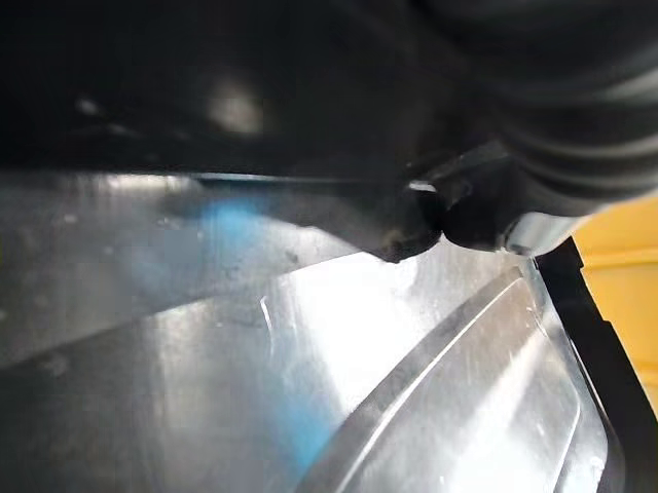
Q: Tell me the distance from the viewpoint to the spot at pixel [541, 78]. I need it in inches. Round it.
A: 2 inches
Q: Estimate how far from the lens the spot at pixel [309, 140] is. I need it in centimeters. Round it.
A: 9 centimeters
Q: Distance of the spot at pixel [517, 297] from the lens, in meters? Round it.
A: 0.13 meters
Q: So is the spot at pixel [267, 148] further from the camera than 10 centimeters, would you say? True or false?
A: false
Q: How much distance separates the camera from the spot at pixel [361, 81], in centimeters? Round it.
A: 6 centimeters
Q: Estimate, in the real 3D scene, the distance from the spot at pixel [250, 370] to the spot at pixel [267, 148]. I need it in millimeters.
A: 61 millimeters
